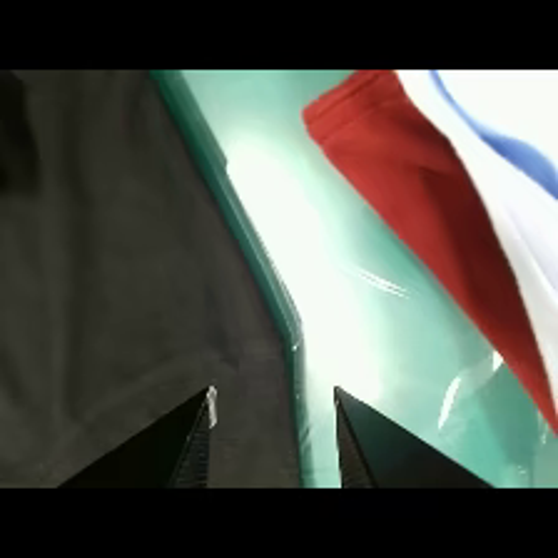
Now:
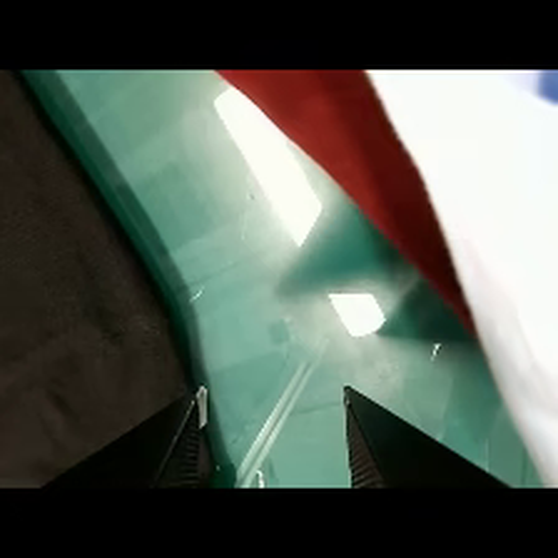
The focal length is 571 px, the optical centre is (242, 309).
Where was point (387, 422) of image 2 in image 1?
on the gripper
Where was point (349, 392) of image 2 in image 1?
on the gripper
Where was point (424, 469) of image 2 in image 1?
on the gripper
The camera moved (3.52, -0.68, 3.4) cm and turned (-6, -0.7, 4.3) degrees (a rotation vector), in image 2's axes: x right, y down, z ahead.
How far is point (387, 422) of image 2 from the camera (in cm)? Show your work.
In image 1: it moves with the camera, so can't triangulate
Depth by eye ≈ 16.4 cm
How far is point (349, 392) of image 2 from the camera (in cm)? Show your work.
In image 1: it moves with the camera, so can't triangulate
Depth by eye ≈ 19.1 cm
